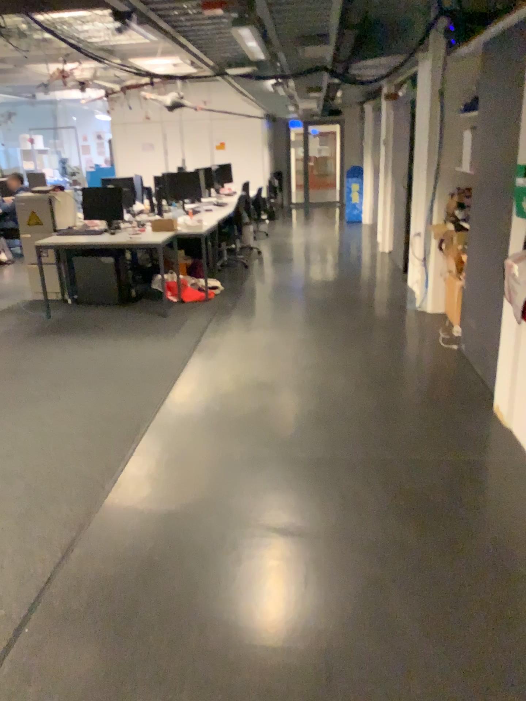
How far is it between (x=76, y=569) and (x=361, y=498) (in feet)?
3.96

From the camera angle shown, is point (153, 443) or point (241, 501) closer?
point (241, 501)

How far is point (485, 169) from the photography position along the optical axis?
339cm

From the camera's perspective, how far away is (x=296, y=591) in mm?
2021

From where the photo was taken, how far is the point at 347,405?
11.4 ft

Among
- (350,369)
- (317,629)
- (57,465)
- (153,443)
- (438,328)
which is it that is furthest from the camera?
(438,328)

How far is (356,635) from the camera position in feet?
6.00

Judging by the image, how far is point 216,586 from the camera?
6.77 ft

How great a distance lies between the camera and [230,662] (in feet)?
5.75

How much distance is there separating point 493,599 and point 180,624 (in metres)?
1.05

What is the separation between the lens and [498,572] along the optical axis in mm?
2078

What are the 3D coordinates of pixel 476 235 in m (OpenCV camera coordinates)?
(1.33, -0.66, 3.59)

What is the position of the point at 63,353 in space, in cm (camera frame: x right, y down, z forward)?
(-156, 8, 453)

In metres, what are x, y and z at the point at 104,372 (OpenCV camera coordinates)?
(-1.12, 0.21, 4.12)

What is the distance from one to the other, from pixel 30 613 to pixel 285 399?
1.94 meters

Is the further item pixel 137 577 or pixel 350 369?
pixel 350 369

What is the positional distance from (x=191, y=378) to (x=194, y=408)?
18.8 inches

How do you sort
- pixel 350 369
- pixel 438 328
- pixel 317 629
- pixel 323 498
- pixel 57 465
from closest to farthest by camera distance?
pixel 317 629, pixel 323 498, pixel 57 465, pixel 350 369, pixel 438 328

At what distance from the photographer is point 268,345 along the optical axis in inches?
178

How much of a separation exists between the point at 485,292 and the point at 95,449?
98.4 inches

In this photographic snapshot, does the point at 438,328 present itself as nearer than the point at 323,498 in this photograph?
No

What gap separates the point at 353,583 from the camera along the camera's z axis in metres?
2.05

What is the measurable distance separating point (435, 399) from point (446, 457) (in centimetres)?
69
